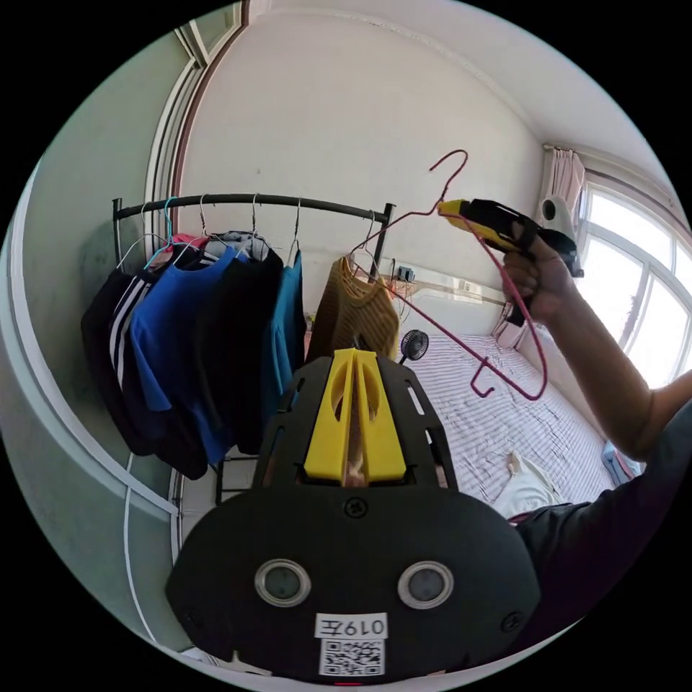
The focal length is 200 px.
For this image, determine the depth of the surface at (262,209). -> about 80.2 cm
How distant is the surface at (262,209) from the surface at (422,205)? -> about 90.6 cm
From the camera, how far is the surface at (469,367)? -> about 121.8 cm
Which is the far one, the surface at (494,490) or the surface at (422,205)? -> the surface at (422,205)
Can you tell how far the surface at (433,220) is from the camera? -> about 106.5 cm
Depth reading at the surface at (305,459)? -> about 6.5 cm
